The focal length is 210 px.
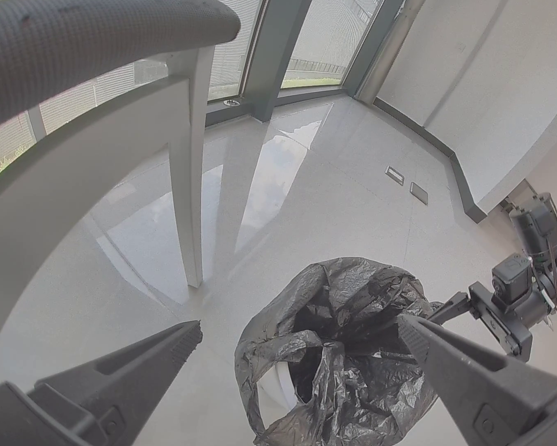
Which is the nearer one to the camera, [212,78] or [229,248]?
[229,248]

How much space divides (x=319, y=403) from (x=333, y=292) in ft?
0.42

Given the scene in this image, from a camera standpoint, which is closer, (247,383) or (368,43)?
(247,383)

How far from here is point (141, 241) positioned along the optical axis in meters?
0.44

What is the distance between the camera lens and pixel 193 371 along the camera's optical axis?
322 mm

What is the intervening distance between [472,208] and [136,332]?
1721mm

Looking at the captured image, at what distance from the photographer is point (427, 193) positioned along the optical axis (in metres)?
1.05

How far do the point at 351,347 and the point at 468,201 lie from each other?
4.920 ft

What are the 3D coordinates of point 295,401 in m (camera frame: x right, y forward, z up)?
(0.013, 0.154, -0.157)

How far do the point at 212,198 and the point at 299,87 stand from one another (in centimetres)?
114.2

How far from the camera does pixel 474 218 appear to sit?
42.40 inches

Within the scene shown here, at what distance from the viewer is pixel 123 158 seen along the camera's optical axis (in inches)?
3.94

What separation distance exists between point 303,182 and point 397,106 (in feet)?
6.65

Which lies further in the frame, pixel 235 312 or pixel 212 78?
pixel 212 78

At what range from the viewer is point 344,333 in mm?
280

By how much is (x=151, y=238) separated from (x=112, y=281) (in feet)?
0.43

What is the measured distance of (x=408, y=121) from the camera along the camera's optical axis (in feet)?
6.31

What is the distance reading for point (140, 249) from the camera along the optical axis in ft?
1.40

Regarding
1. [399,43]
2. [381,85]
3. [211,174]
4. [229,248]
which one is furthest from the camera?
[381,85]

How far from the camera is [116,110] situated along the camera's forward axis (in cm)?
8.1

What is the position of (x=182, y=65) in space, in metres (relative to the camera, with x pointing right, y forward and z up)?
(-0.070, 0.121, 0.110)

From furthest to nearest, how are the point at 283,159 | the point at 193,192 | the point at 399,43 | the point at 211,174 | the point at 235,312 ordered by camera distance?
the point at 399,43 > the point at 283,159 > the point at 211,174 > the point at 235,312 > the point at 193,192

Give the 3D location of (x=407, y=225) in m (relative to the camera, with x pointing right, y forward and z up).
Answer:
(0.529, 0.782, -0.013)
